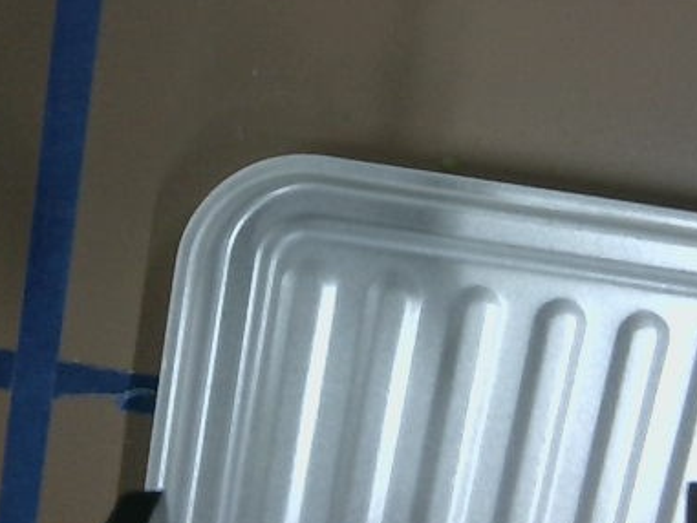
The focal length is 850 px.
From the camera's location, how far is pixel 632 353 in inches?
8.11

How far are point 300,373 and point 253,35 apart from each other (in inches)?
3.16

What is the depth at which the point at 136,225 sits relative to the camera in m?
0.199

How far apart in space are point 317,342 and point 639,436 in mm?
82

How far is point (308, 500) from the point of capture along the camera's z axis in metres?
0.214

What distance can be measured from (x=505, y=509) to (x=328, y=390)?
0.054 metres

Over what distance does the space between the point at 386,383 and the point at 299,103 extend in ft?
0.230

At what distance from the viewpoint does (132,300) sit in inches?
8.00

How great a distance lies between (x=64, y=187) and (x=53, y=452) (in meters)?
0.065

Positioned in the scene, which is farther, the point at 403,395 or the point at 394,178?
the point at 403,395

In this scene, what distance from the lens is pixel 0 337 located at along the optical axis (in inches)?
8.07

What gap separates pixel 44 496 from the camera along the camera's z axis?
0.703 ft

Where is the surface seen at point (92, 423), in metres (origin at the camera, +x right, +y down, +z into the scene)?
(-0.062, 0.039, 0.210)

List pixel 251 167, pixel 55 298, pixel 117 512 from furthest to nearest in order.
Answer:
1. pixel 55 298
2. pixel 251 167
3. pixel 117 512

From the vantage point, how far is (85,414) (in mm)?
209

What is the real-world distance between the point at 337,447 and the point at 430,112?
0.275 feet

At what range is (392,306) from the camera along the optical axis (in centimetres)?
20.3

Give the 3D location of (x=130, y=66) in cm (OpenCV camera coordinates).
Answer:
(-4.9, -4.4, 19.1)

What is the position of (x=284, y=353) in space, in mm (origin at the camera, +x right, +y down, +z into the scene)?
(-15, 22, 205)

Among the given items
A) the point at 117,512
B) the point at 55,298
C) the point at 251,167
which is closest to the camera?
the point at 117,512

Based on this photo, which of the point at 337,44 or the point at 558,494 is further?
the point at 558,494

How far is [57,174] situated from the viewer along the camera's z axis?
7.73 inches

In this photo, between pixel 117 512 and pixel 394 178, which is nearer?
pixel 117 512
